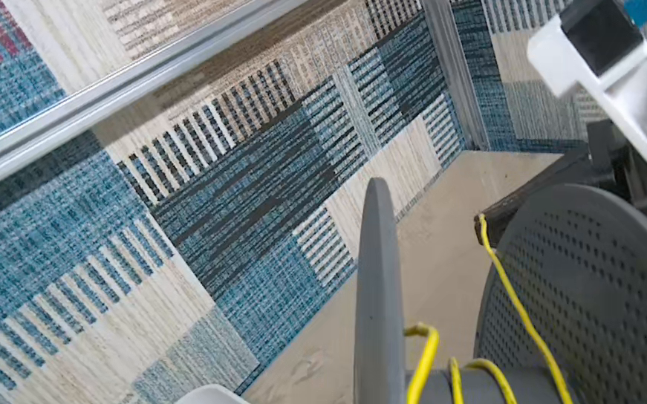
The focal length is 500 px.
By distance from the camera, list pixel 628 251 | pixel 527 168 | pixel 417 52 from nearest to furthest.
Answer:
1. pixel 628 251
2. pixel 527 168
3. pixel 417 52

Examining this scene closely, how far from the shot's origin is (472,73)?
0.907 meters

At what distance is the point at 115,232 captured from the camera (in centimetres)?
61.4

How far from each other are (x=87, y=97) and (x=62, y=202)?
0.384 feet

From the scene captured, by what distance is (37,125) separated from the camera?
0.507m

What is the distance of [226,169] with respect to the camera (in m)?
0.685

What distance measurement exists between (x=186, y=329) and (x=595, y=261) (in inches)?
23.89

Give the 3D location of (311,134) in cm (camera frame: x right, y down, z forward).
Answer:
(-1.2, -9.2, 75.9)

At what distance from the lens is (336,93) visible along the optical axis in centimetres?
78.1

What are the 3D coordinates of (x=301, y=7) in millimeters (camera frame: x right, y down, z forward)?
(-25, -254, 729)

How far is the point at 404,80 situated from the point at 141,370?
572 millimetres

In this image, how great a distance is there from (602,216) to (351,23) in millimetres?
706

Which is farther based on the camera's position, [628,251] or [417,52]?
[417,52]

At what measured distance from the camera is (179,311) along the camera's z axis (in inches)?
26.05

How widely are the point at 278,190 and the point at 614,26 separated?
560 mm

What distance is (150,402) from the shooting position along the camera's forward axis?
647 millimetres

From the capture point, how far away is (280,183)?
0.736 meters

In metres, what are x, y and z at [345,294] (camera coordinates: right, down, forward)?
(0.036, 0.130, 0.748)

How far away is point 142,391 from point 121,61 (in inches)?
14.20

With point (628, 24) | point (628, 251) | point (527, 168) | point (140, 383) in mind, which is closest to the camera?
point (628, 251)

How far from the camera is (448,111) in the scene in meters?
0.935

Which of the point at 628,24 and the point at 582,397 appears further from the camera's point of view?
the point at 628,24

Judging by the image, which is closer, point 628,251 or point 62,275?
point 628,251
